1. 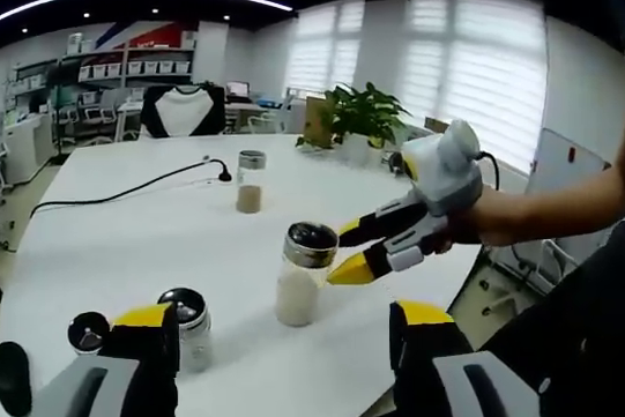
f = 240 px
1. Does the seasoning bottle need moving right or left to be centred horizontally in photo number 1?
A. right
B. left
A
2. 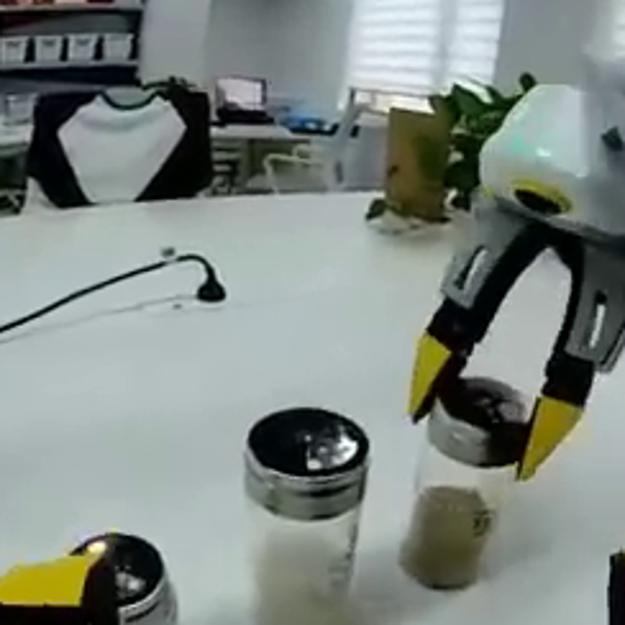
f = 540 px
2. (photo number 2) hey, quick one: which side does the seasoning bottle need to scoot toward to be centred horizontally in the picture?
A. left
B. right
A
